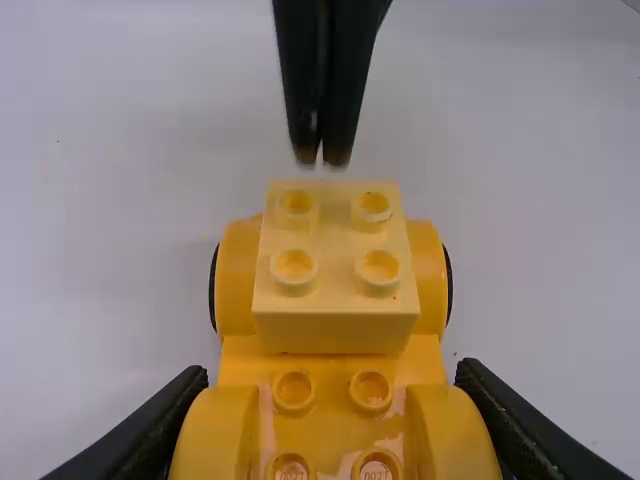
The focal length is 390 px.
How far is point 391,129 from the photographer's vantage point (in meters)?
0.18

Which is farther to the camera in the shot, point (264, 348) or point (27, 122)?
point (27, 122)

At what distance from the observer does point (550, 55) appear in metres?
0.24

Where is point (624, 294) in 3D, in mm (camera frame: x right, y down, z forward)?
(97, 17, 126)

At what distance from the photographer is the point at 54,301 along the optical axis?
4.68 inches

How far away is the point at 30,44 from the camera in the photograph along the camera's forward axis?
23.2cm

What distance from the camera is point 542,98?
0.21 meters

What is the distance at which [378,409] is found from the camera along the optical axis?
80mm

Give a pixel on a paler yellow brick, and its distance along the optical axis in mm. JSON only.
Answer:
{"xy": [335, 328], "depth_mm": 80}

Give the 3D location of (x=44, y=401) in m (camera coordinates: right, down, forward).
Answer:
(-0.073, 0.041, 0.100)

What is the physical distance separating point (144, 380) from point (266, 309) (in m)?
0.05

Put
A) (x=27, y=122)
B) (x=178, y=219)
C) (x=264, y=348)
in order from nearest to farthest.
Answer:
(x=264, y=348) < (x=178, y=219) < (x=27, y=122)

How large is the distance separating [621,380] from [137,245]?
0.15 m

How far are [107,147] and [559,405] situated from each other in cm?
19.2

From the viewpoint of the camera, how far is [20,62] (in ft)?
0.71

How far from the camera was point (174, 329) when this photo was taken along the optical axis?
0.374 ft

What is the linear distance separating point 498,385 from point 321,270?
1.66 inches

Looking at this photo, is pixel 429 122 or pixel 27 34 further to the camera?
pixel 27 34
